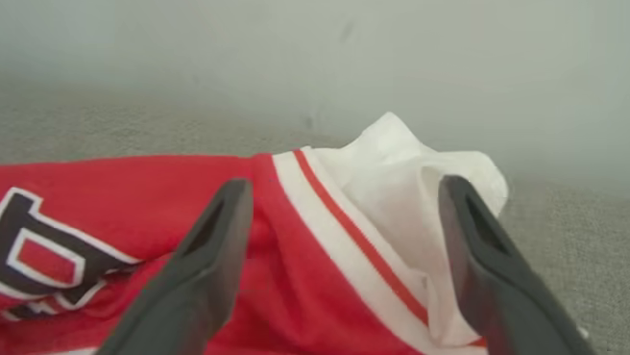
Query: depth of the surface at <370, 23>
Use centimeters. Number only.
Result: 33.6
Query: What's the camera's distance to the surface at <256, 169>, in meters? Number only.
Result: 0.198
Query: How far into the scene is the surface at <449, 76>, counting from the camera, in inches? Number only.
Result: 13.3
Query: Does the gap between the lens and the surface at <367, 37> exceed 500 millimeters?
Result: No
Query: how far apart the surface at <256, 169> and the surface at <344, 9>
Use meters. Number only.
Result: 0.186
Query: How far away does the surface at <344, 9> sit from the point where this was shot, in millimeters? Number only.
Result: 337
